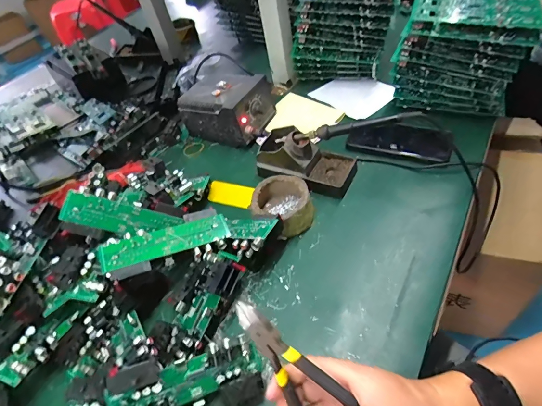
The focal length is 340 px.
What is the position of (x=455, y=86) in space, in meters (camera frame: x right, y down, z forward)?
(0.301, -0.191, 0.533)

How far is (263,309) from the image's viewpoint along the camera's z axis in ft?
1.38

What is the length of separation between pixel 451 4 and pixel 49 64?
2.826ft

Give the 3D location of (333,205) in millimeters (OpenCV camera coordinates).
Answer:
(95, 3, 508)

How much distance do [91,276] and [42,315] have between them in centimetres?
6.9

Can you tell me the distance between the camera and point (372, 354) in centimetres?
36.3

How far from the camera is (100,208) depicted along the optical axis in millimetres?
425

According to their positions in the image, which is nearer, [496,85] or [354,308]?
[354,308]

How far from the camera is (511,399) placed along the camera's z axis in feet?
0.89

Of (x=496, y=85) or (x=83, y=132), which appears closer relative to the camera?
(x=496, y=85)

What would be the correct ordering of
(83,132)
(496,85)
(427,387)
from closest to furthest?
(427,387) < (496,85) < (83,132)

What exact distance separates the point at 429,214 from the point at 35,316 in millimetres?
508

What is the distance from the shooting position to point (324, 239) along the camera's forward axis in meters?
0.47

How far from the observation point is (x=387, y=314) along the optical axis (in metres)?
0.39

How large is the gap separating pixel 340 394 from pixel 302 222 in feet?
0.78

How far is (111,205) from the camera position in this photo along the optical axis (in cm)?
42.9

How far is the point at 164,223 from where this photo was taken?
0.45 m

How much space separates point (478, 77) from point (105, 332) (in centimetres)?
62.0

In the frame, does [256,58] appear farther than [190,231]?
Yes

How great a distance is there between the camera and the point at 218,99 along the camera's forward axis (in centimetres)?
58.7

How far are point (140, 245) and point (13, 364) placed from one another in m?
0.17

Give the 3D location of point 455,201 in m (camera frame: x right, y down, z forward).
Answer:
(0.266, -0.003, 0.477)

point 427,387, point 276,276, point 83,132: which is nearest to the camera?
point 427,387
